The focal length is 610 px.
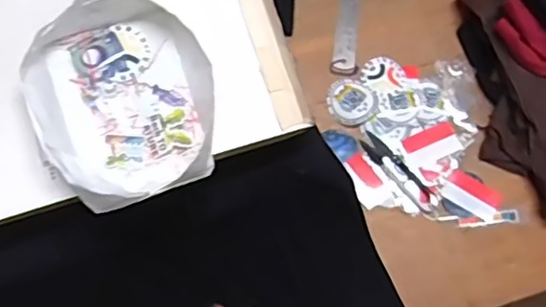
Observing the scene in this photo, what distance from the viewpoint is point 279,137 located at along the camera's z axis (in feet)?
1.933

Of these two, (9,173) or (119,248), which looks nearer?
(9,173)

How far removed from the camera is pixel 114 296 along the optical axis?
28.12 inches

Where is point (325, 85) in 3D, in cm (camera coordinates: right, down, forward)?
(6.6, -8.5, 77.7)

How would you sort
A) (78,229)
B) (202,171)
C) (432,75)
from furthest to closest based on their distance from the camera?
(432,75), (78,229), (202,171)

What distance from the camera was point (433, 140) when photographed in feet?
2.447

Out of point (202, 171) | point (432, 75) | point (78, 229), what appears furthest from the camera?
point (432, 75)

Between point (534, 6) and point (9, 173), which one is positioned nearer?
point (9, 173)

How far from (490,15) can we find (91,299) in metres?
0.577

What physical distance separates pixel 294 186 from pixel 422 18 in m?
0.272

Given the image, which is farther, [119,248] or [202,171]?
[119,248]

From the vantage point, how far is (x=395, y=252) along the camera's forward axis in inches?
28.30

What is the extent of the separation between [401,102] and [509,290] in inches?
10.01

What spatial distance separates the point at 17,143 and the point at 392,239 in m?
0.428

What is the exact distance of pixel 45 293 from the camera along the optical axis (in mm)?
682

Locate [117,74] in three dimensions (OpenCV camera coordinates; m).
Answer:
(-0.150, -0.076, 0.585)

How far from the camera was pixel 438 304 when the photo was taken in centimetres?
70.3

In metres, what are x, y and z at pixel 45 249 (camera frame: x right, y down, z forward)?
(-0.259, 0.109, 0.686)

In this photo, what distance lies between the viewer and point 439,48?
2.569ft

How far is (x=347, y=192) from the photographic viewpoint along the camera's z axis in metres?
0.691

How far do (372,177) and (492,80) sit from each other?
0.187 m

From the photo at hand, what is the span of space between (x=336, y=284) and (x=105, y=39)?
387 mm

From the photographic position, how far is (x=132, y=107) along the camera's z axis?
57.7 cm
